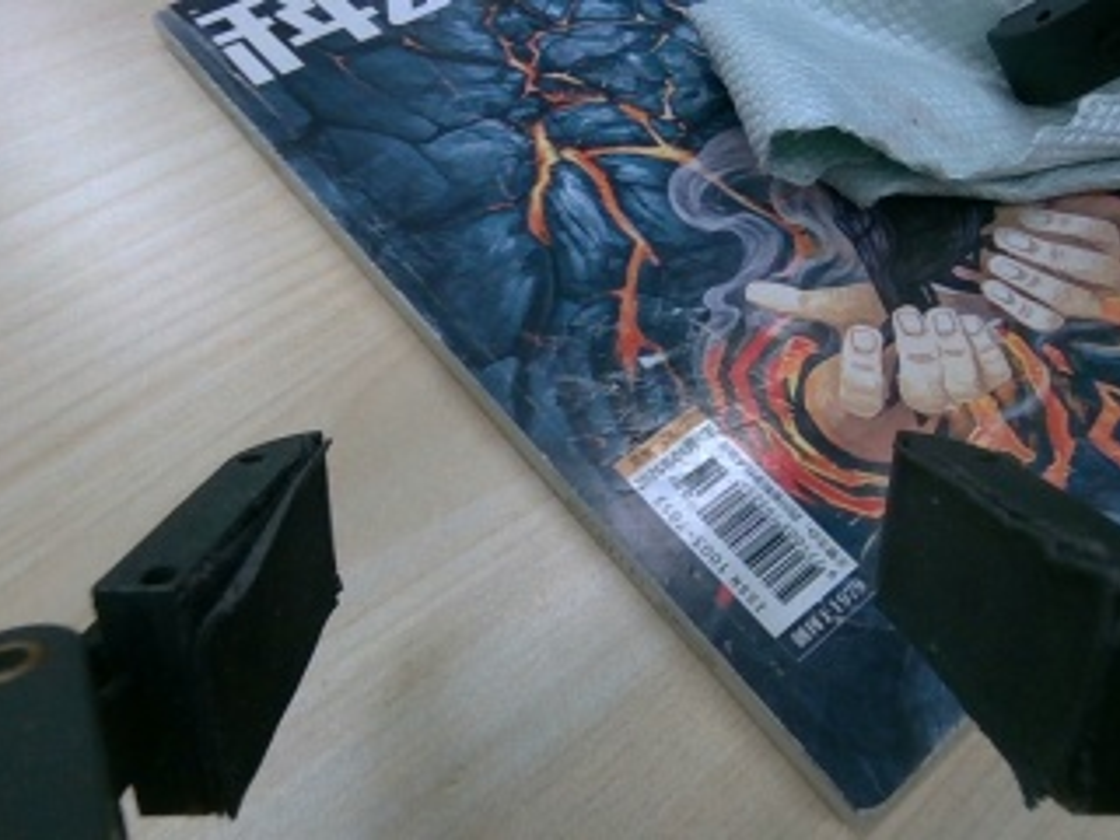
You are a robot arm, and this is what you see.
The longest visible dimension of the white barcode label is 39 mm.
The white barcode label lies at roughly 128 mm from the camera.
